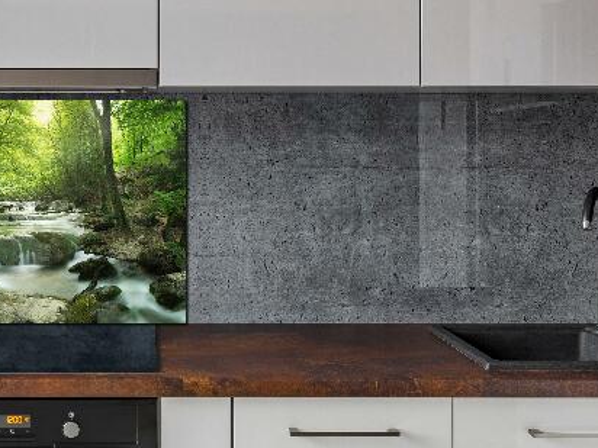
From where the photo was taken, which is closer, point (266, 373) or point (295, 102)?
point (266, 373)

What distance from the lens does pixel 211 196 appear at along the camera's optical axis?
8.23 ft

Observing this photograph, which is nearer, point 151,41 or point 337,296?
point 151,41

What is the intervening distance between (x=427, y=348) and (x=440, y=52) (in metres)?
0.62

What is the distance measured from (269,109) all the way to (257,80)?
1.26 ft

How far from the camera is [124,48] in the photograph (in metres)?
2.10

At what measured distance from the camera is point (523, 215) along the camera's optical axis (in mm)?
2612

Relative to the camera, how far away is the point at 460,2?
2.19 m

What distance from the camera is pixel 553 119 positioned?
261 cm

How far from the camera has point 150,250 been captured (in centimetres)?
250

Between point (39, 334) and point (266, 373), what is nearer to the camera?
point (266, 373)

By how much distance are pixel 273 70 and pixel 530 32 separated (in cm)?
54

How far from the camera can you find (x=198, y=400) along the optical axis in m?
1.86

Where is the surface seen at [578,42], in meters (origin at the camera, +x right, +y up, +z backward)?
(0.58, 0.38, -2.23)

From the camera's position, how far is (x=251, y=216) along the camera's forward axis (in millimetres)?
2525

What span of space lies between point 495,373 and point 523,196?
77 centimetres

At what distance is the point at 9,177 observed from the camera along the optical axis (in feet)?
8.01

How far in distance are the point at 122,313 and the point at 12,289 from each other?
0.28m

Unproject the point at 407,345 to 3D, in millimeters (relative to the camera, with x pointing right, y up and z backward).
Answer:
(228, -261, -2240)

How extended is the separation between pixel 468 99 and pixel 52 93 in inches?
39.9

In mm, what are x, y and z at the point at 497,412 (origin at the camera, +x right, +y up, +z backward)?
(355, -343, -1920)
